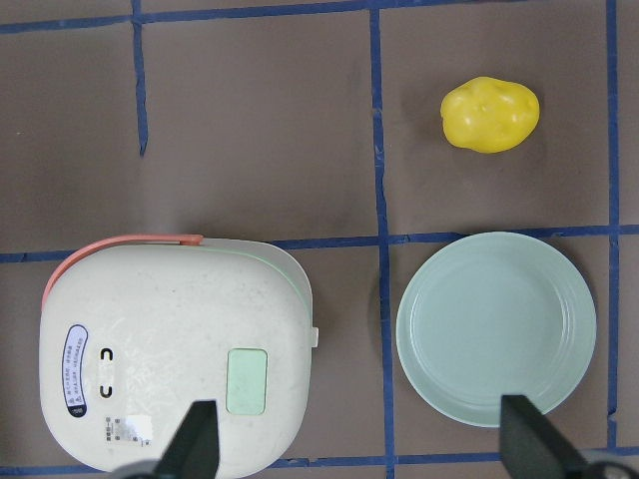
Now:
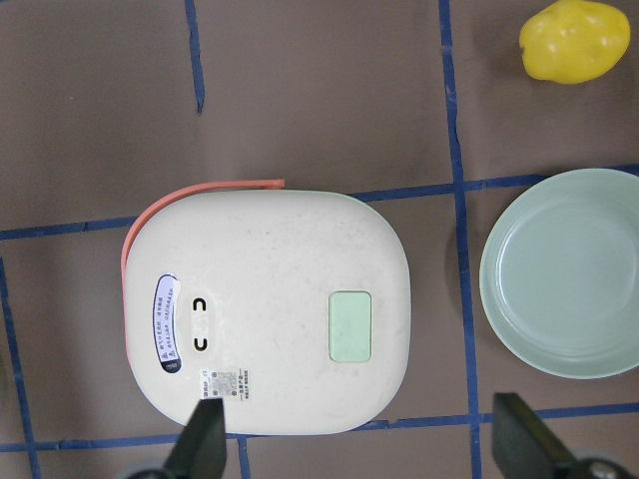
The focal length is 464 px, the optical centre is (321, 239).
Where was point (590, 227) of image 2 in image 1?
[501, 284]
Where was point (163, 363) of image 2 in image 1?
[69, 408]
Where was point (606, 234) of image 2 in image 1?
[516, 291]
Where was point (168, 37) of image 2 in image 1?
[115, 82]
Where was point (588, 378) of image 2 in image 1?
[495, 426]
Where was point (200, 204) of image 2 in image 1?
[114, 259]
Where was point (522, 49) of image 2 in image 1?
[442, 119]
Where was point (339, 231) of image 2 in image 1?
[241, 292]
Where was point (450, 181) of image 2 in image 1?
[376, 234]
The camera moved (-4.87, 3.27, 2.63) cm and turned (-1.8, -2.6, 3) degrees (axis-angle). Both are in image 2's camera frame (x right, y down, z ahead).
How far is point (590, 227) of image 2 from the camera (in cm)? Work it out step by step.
Same point in image 1: (501, 284)
Lens distortion: small
With the camera's turn undone = (501, 284) rotated by (1.8, 2.6, -3) degrees = (527, 260)
Parallax in x = 527 - 590 = -63 px
Pixels from centre = 527 - 321 = 206 px
Depth = (focal length * move right - pixels from centre * move ahead) / parallax = (464 * (-4.87) - 206 * 2.63) / (-63) = (-2259.68 - 541.78) / (-63) = -2801.46 / (-63) = 44.5 cm
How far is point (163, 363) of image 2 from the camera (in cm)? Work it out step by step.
Same point in image 1: (69, 408)
Lens distortion: small
With the camera's turn undone = (69, 408) rotated by (1.8, 2.6, -3) degrees = (107, 400)
Parallax in x = 107 - 163 = -56 px
Pixels from centre = 107 - 321 = -214 px
Depth = (focal length * move right - pixels from centre * move ahead) / parallax = (464 * (-4.87) - (-214) * 2.63) / (-56) = (-2259.68 - (-562.82)) / (-56) = -1696.86 / (-56) = 30.3 cm
